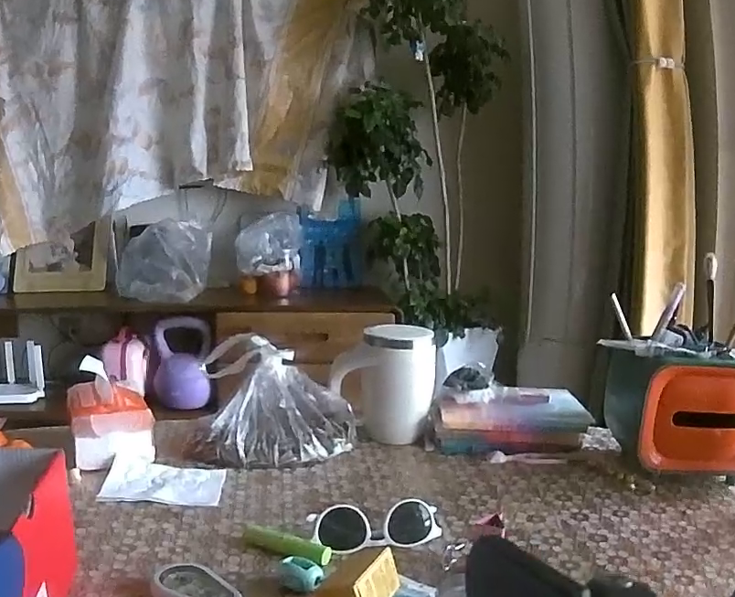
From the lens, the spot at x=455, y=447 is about 80.0 centimeters away.
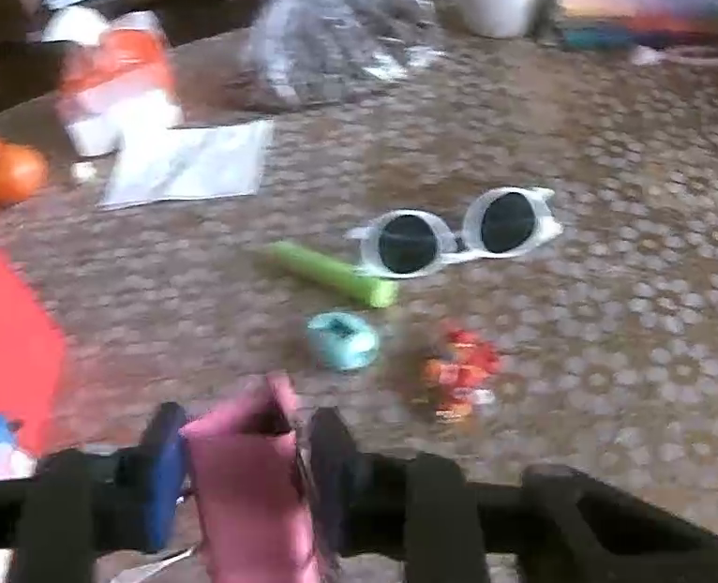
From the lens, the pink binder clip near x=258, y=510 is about 12.4 centimeters away.
